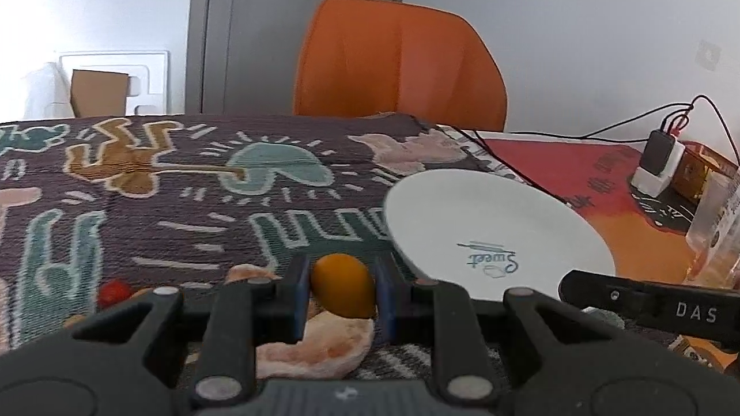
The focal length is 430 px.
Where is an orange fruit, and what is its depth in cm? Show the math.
Location: (343, 284)
Edges: (343, 253), (343, 317)
Size in pixels = 317 - 253 = 64 px
True size ≈ 2.0 cm
Distance from the camera = focal length * true size / size in pixels = 430 * 2.0 / 64 = 13.4 cm
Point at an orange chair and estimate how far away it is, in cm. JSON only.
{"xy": [399, 64], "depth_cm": 87.4}
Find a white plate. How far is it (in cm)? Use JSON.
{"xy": [494, 231], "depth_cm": 37.7}
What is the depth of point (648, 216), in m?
0.49
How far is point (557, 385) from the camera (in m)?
0.06
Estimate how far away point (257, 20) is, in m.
1.61
